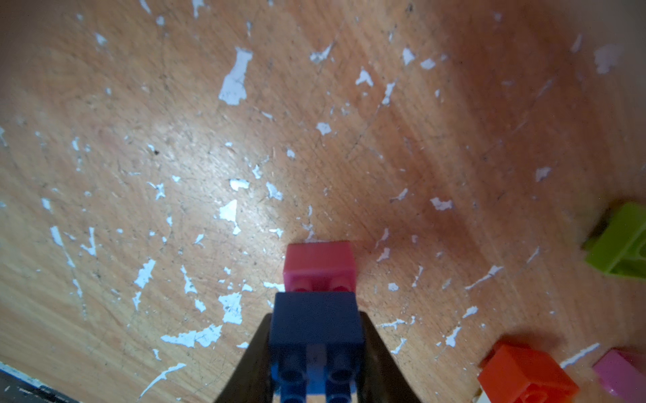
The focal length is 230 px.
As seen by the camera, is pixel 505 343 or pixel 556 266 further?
pixel 505 343

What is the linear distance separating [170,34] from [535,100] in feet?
0.47

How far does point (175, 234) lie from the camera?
11.2 cm

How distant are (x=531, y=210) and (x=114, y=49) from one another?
0.622 ft

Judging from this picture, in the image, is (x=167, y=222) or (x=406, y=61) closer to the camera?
(x=406, y=61)

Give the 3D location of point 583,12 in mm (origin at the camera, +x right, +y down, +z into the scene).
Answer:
(96, -61, 81)

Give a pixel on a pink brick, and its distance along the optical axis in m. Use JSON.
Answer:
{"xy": [320, 263], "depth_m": 0.101}

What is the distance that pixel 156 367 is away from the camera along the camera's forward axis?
14.9 cm

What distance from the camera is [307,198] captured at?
0.11 m

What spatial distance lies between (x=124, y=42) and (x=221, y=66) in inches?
1.37

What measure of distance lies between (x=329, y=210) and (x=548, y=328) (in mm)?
159

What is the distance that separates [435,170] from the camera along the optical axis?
10.1cm

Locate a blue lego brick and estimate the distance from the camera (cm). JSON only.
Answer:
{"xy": [316, 322], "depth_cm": 7.9}

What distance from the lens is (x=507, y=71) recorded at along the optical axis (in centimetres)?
8.7

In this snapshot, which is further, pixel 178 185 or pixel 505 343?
pixel 505 343

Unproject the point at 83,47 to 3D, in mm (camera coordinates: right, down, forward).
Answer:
(-85, -51, 82)

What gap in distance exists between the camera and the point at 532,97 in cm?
9.1

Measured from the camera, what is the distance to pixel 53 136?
0.09 meters

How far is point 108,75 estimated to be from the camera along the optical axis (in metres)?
0.09
